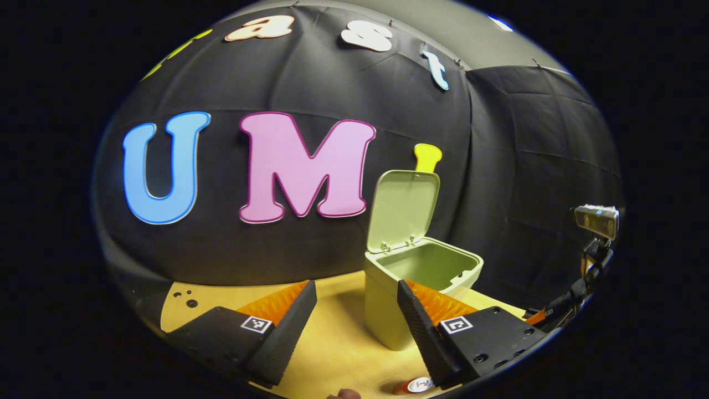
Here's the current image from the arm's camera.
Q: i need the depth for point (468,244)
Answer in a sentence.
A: The distance between the lens and point (468,244) is 0.812 meters.
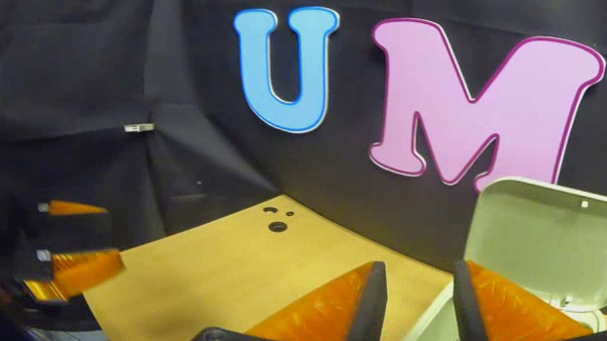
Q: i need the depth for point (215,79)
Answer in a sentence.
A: The distance between the lens and point (215,79) is 0.900 meters.
